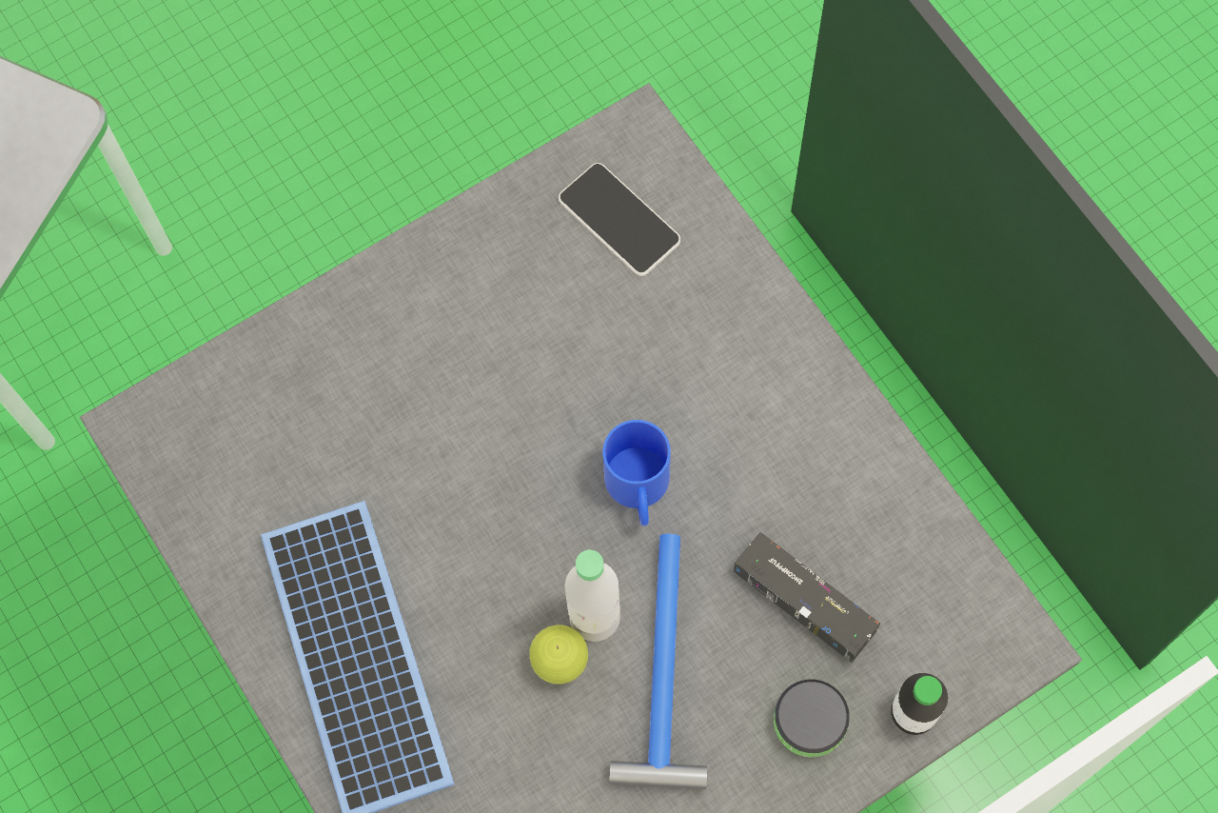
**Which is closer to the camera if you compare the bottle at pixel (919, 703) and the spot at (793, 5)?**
The bottle at pixel (919, 703).

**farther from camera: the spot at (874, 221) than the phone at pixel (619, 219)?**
Yes.

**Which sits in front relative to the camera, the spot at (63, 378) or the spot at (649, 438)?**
The spot at (649, 438).

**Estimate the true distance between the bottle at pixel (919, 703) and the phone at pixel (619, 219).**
About 0.73 m.

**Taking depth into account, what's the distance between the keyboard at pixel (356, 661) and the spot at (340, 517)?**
About 0.18 m.

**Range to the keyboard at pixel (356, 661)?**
About 2.32 m.

